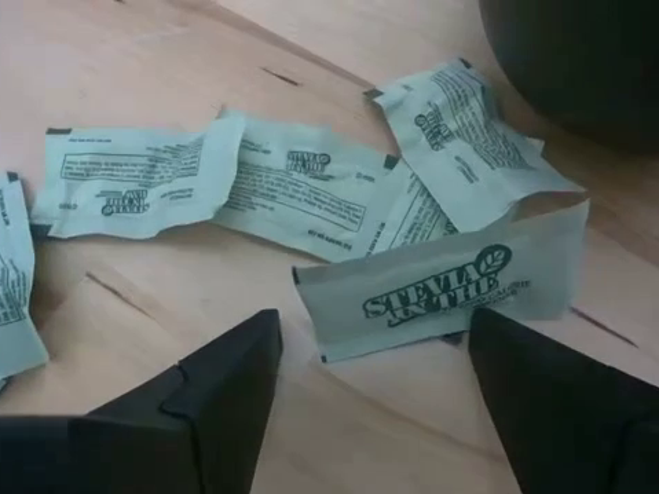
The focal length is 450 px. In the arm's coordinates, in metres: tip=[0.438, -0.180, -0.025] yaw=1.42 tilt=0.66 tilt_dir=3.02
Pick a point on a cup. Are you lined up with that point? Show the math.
Cup: pixel (636, 69)
Going straight down, the gripper lands at: (376, 325)
Gap right in the image ≈ 0.052 m
Gap up in the image ≈ 0.048 m
Image right, in the arm's axes = (cos(yaw), sin(yaw)) = (cos(1.42), sin(1.42)) = (0.150, 0.989)
Image up, in the arm's axes = (-sin(yaw), cos(yaw)) = (-0.989, 0.150)
Move = gap right × image right + gap up × image up = 0.052 × (0.150, 0.989) + 0.048 × (-0.989, 0.150) = (-0.040, 0.059) m
New position = tip + move = (0.438, -0.180) + (-0.040, 0.059) = (0.398, -0.121) m
Length of the move = √((-0.040)² + 0.059²) = 0.071 m
Lined up (within 0.02 m)? 0.071 ≥ 0.02, so no
